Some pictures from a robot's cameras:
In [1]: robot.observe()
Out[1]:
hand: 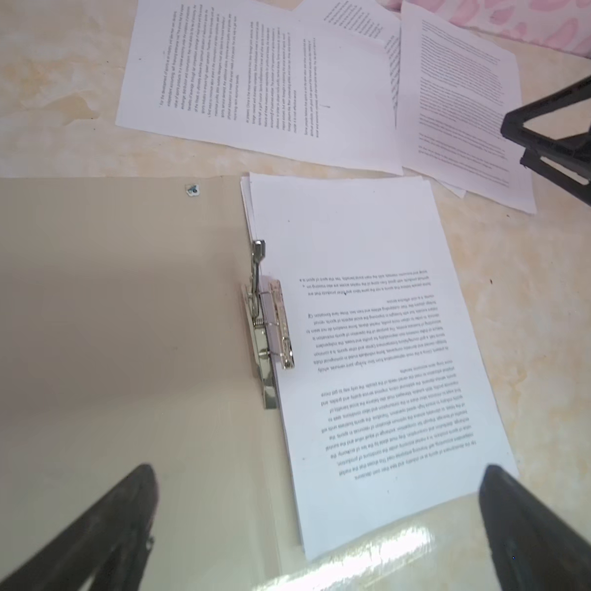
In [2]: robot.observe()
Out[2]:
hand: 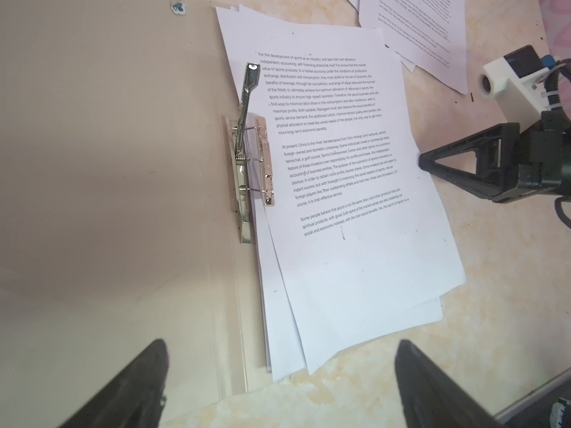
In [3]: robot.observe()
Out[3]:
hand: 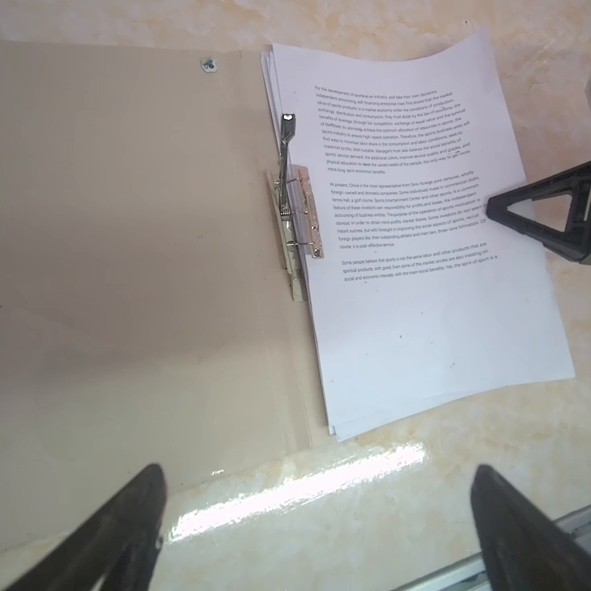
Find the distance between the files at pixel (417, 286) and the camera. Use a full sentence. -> The files at pixel (417, 286) appear at a camera distance of 0.300 m.
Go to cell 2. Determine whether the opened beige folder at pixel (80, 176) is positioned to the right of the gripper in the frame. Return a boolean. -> False
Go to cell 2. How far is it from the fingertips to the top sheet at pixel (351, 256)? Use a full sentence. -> The top sheet at pixel (351, 256) is located 0.178 m from the end effector's fingertips.
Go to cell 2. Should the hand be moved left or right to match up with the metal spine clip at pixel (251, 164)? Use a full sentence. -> Relative to my fingers, the metal spine clip at pixel (251, 164) is on my left.
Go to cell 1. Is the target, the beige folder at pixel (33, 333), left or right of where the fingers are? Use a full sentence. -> Aligning the TCP with the beige folder at pixel (33, 333) requires a shift to the left.
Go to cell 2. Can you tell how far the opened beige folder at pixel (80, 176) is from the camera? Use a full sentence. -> The z-distance from the camera to the opened beige folder at pixel (80, 176) is 0.175 m.
